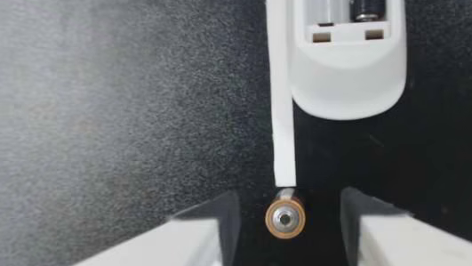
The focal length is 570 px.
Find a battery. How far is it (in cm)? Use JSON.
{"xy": [368, 5], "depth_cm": 21.3}
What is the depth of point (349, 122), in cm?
24.1
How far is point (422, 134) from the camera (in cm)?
23.9
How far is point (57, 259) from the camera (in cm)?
25.3
